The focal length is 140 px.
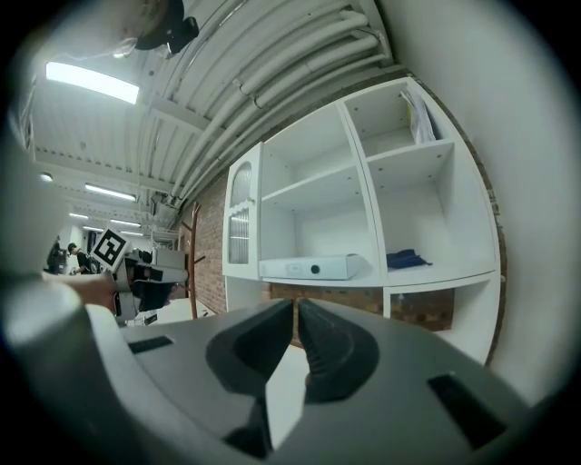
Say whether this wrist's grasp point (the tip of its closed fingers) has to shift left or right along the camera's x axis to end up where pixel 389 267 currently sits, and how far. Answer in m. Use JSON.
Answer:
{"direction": "right", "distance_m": 0.274}

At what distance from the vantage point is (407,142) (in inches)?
17.38

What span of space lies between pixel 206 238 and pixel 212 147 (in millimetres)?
1139

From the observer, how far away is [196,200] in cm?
230.3

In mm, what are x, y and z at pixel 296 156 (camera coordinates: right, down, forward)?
(17, -424, 717)

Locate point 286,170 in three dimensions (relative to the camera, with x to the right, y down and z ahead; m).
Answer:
(-0.040, -0.353, 0.746)

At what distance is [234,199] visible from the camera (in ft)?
2.226

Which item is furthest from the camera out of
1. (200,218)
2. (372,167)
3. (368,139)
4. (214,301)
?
(200,218)

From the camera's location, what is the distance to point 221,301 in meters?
1.270

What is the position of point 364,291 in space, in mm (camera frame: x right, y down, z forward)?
(319, 271, 546)

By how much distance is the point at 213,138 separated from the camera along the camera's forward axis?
134.1 cm

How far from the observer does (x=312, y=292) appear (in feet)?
2.287

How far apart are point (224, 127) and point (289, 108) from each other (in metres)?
0.975

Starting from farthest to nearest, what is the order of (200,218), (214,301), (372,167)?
(200,218)
(214,301)
(372,167)

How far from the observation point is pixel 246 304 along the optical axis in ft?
2.348

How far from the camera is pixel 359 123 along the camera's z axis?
1.543 feet

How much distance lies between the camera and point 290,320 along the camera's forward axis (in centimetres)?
9.8

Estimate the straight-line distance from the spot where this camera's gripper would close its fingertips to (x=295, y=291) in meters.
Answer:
0.722

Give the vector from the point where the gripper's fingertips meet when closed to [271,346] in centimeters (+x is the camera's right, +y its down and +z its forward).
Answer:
(-0.7, 2.4, -3.1)

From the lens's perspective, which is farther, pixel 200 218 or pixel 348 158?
pixel 200 218

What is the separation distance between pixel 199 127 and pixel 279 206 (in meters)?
1.568

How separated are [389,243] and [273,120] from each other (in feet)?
4.620

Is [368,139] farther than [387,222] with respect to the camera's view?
Yes

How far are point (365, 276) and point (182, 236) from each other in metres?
3.425

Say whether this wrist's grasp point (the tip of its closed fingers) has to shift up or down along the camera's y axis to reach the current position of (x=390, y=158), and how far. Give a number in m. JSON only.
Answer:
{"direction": "up", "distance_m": 0.249}

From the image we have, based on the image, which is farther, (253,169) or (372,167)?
(253,169)

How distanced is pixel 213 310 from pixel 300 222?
1.526 metres
